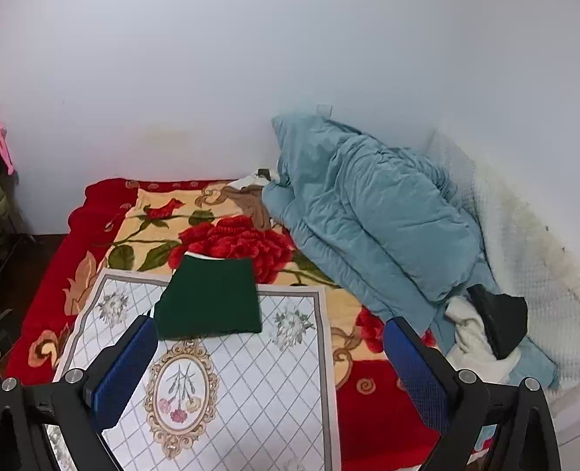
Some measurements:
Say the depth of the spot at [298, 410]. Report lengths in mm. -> About 691 millimetres.
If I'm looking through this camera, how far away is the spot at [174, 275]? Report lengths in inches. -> About 39.4 inches.
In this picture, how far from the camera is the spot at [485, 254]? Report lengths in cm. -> About 121.8 centimetres.
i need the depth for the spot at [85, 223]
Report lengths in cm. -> About 113.1 centimetres.
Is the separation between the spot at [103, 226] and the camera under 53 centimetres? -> No.
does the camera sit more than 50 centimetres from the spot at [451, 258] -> Yes.
